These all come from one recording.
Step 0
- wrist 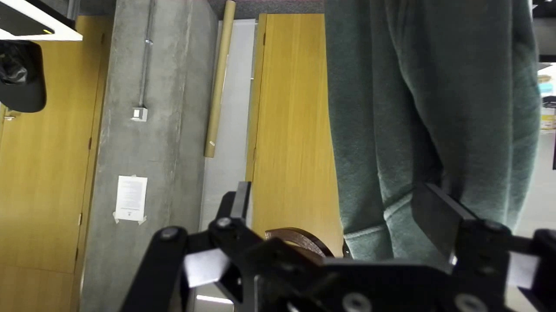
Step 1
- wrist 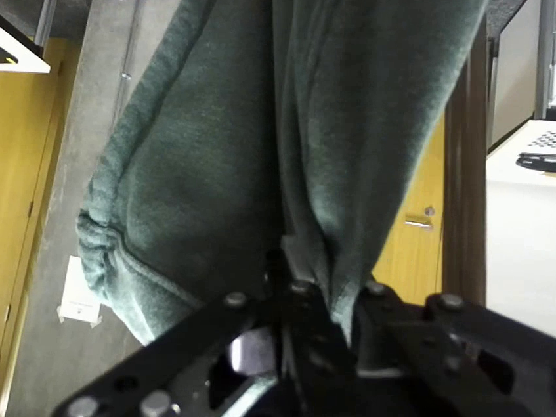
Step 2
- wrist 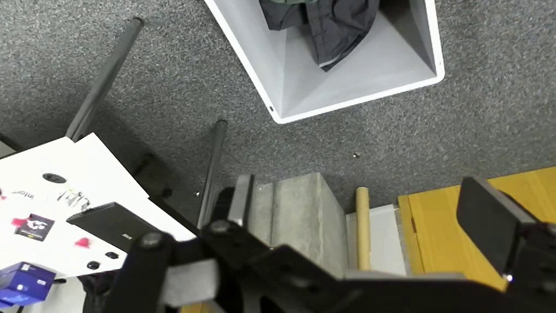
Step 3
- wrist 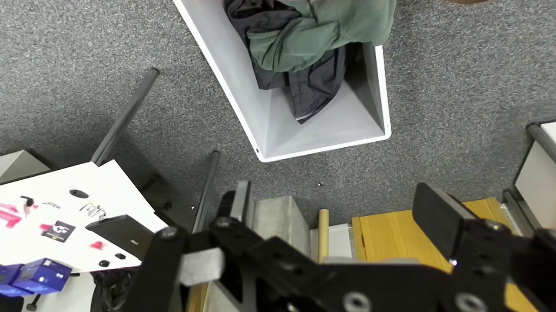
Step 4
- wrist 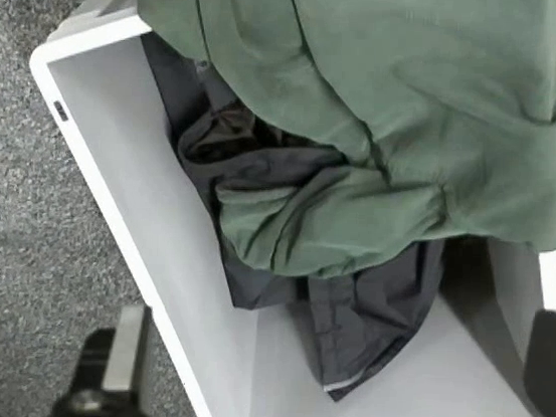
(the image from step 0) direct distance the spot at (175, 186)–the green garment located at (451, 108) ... 2.1 m.
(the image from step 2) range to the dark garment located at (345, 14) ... 0.9 m.
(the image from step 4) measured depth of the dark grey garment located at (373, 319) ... 0.9 m.
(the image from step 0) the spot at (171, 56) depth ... 2.1 m.
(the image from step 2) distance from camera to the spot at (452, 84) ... 1.7 m.
